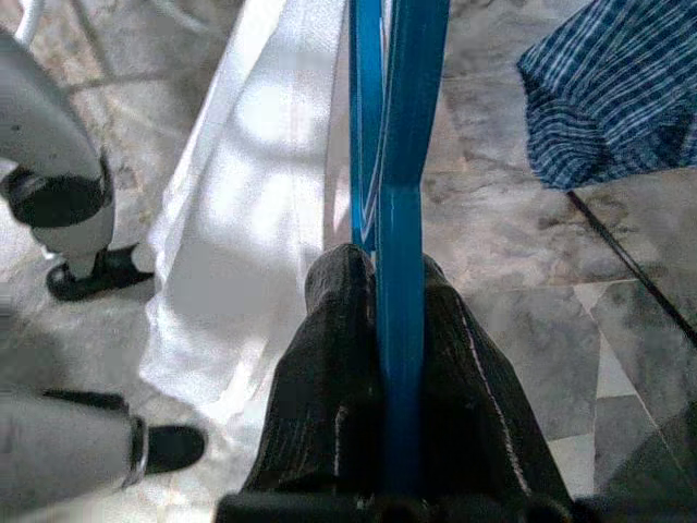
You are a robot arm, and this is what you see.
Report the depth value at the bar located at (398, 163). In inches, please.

about 2.5 in

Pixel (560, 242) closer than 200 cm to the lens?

yes

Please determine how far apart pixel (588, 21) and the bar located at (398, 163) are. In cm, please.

about 44.3 cm

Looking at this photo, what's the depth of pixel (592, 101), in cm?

about 43.6 cm

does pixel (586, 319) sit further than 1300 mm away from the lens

no

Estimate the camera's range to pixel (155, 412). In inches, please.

about 26.2 in

